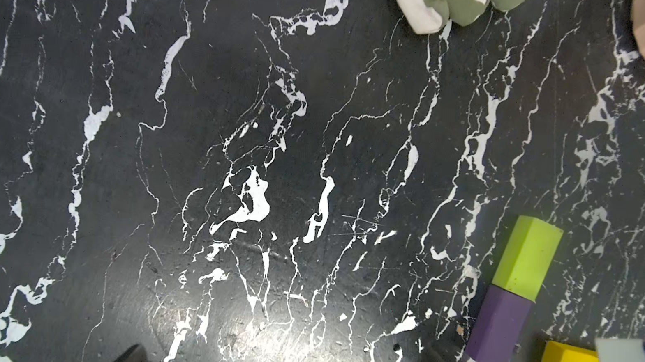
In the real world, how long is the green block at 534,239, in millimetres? approx. 60 millimetres
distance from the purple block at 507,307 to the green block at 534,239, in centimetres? approx. 5.7 centimetres
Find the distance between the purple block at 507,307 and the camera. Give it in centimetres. approx. 22.6 centimetres
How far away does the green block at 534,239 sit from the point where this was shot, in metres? approx. 0.224 metres
